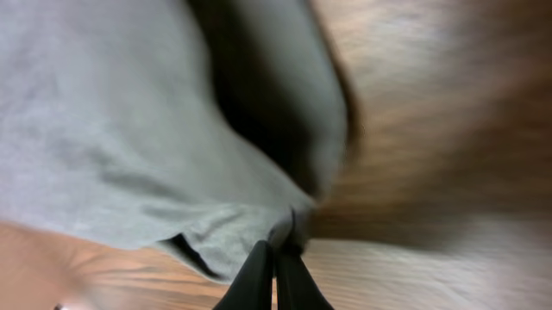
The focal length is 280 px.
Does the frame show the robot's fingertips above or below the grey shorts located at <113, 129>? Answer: below
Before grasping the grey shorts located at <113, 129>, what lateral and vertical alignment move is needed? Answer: 7.3 centimeters to the left / 2.9 centimeters up
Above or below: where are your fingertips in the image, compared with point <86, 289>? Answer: above
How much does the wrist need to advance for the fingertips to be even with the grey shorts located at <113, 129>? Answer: ~4.7 centimeters
